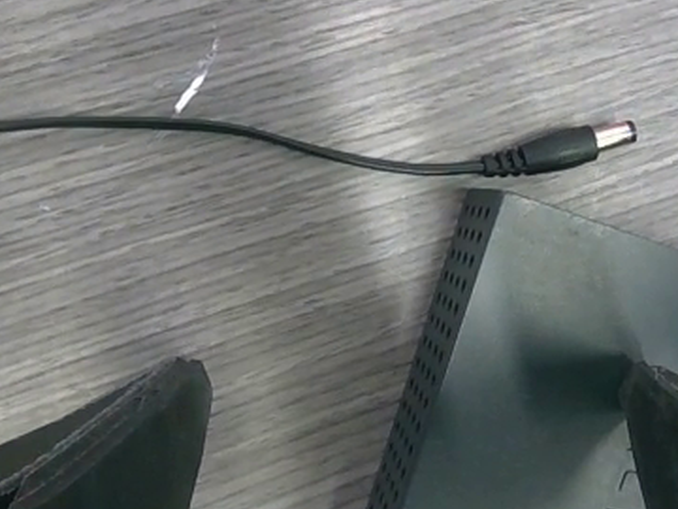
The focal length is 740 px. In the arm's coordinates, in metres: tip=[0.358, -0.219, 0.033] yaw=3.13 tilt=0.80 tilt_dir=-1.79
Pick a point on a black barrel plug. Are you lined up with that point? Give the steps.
Black barrel plug: at (582, 144)
Spot straight below the gripper: (416, 379)
Offset right in the picture ≈ 0.038 m
Offset up in the picture ≈ 0.048 m
Picture right, in the arm's axes = (cos(yaw), sin(yaw)) = (cos(3.13), sin(3.13)) = (-1.000, 0.012)
Picture up, in the arm's axes = (-sin(yaw), cos(yaw)) = (-0.012, -1.000)
Move = offset right · picture right + offset up · picture up = 0.038 · (-1.000, 0.012) + 0.048 · (-0.012, -1.000) = (-0.039, -0.048) m
New position = tip + move = (0.358, -0.219) + (-0.039, -0.048) = (0.319, -0.267) m
Distance to move = √((-0.039)² + (-0.048)²) = 0.062 m
Lined up (within 0.02 m)? 0.062 ≥ 0.02, so no
